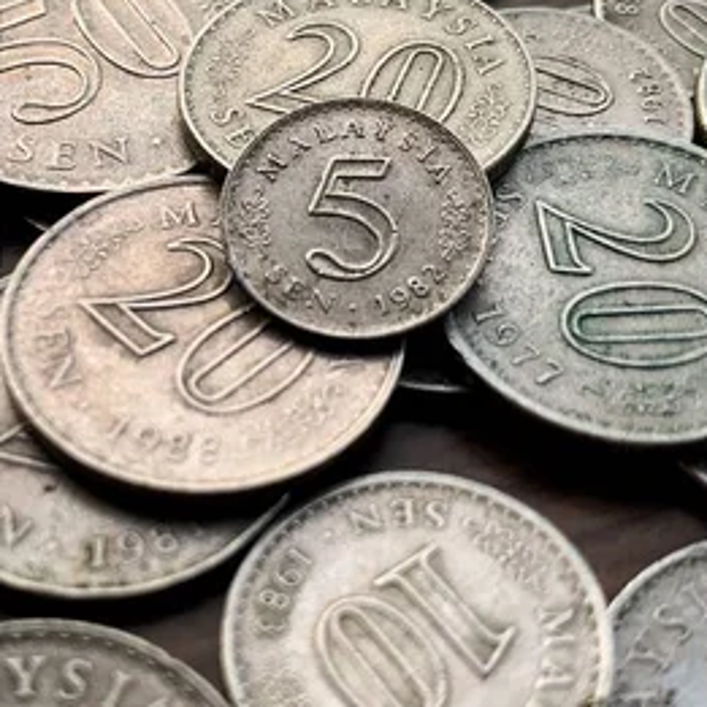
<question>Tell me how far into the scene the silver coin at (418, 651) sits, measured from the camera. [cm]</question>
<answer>10.7 centimetres</answer>
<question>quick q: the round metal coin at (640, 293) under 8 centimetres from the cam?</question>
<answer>No</answer>
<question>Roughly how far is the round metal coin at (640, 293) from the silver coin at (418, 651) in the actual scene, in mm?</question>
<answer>27 millimetres</answer>
